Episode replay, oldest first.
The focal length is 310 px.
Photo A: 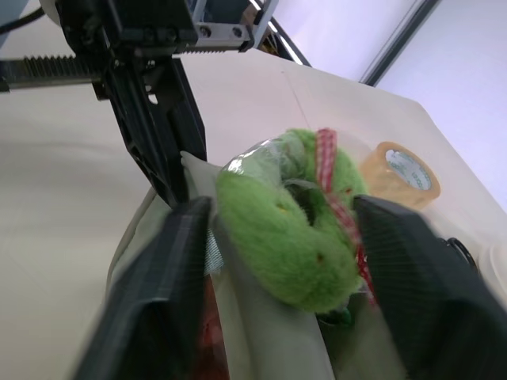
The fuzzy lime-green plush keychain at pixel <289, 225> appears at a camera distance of 97 mm.
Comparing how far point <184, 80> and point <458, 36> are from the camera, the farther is point <458, 36>.
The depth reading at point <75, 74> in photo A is 138 mm.
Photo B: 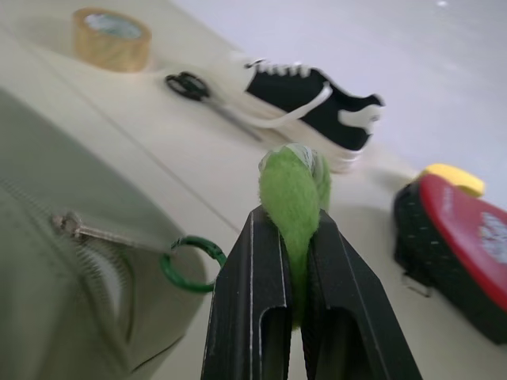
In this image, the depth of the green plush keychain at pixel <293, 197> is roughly 74 mm.
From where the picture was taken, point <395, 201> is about 400 mm away.
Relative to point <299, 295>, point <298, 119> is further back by 346 mm.
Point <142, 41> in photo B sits 446 mm from the camera.
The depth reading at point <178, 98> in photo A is 153 mm.
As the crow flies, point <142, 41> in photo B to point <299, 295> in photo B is 477 mm.
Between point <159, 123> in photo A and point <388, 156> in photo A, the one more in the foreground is point <159, 123> in photo A.
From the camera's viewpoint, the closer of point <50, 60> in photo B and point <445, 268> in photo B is point <445, 268> in photo B.
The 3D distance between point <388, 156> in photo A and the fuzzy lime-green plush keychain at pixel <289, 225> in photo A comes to 374 mm.
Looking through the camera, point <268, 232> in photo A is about 96 mm away.
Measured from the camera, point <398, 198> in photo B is 397 mm away.
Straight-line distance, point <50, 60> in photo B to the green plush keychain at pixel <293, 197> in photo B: 468 mm.
